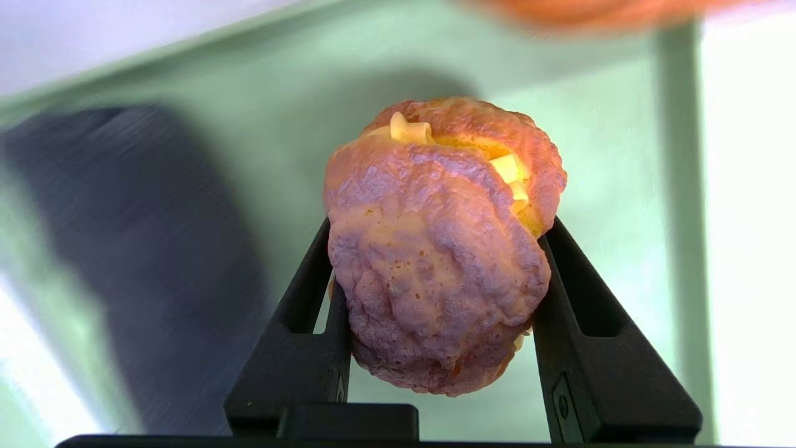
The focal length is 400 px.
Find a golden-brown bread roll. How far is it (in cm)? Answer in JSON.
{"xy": [436, 249], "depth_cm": 8.8}
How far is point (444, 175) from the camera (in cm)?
8.9
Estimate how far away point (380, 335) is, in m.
0.094
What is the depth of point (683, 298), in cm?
16.0
